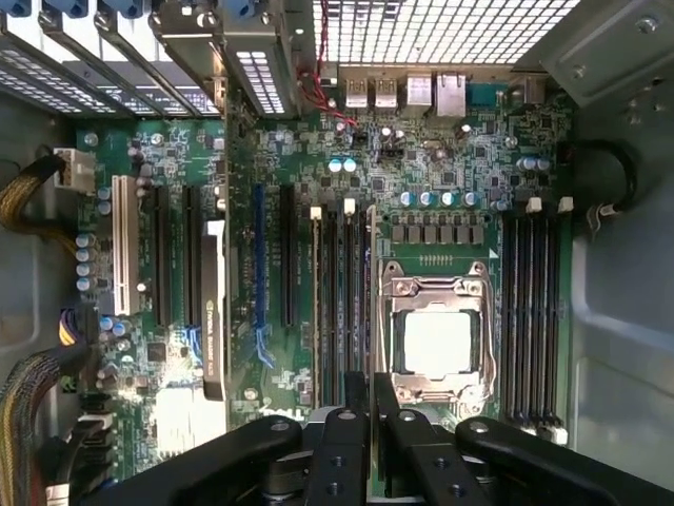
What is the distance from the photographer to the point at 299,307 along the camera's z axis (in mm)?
270

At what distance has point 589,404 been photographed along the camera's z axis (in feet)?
0.844

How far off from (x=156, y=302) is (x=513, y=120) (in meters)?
0.256

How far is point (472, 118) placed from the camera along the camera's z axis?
0.878 feet

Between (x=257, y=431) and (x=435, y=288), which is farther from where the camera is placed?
(x=435, y=288)

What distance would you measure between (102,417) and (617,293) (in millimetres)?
323

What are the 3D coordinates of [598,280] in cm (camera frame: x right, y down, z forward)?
(16.1, 1.4, 25.2)

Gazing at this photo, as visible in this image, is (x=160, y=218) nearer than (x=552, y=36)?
No

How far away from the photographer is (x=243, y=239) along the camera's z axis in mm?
225

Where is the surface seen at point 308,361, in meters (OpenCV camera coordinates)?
(-0.018, 0.068, 0.272)

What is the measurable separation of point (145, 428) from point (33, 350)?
84 mm

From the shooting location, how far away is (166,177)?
265 mm

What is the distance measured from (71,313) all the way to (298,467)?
206mm

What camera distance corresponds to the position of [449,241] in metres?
0.264

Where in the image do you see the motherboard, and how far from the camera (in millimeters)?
(454,170), 268 millimeters

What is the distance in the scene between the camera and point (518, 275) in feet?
0.883

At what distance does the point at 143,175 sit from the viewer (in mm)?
261

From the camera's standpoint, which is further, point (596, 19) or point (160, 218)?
point (160, 218)

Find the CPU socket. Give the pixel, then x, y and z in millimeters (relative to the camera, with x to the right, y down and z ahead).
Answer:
(438,338), at (66, 52, 266)
